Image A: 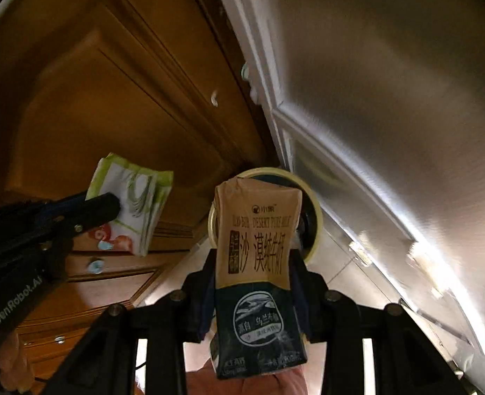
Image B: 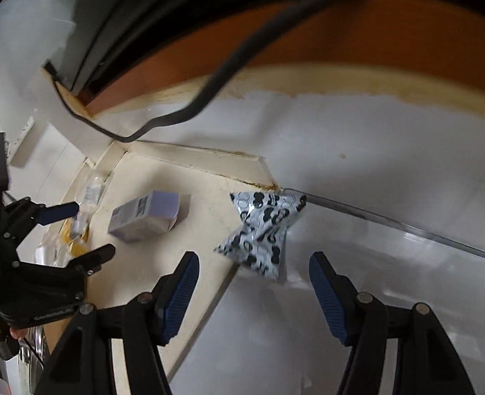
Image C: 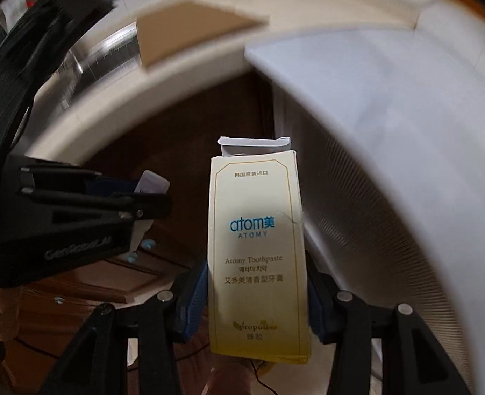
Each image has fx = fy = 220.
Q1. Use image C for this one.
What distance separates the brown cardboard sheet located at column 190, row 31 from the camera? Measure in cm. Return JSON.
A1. {"answer_cm": 21.9}

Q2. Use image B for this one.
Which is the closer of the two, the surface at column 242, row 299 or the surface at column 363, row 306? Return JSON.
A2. {"answer": "surface at column 363, row 306"}

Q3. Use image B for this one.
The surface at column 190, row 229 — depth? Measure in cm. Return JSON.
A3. {"answer_cm": 21.2}

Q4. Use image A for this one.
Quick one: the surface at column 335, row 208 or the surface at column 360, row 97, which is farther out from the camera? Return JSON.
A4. {"answer": "surface at column 335, row 208"}

